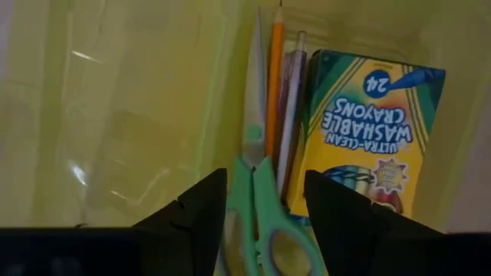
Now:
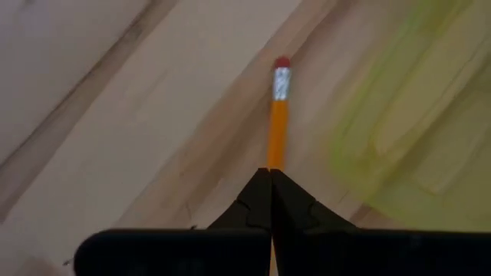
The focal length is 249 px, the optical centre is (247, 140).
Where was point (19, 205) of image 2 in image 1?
out of view
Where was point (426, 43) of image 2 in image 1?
[43, 142]
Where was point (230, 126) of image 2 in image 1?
out of view
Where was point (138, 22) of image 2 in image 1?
out of view
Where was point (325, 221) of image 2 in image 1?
on the gripper
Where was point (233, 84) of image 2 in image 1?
out of view
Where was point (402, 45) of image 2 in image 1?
[28, 149]
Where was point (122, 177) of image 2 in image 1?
out of view
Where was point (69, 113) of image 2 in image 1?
out of view
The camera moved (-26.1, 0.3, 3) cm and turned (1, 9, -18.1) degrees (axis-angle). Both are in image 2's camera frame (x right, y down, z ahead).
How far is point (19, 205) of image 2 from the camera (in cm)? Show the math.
In image 1: out of view, so can't triangulate
Depth ≈ 11.8 cm
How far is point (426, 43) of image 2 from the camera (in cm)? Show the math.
In image 1: (43, 142)
Lens distortion: small
Without the rotation = (43, 142) rotated by (-1, -9, 18.1) degrees = (-21, 67)
Parallax in x = -21 - 426 = -447 px
Pixels from centre = -21 - 247 = -268 px
Depth = (focal length · move right - pixels from centre · move ahead) / parallax = (249 · (-26.1) - (-268) · 3) / (-447) = (-6498.9 - (-804)) / (-447) = -5694.9 / (-447) = 12.7 cm
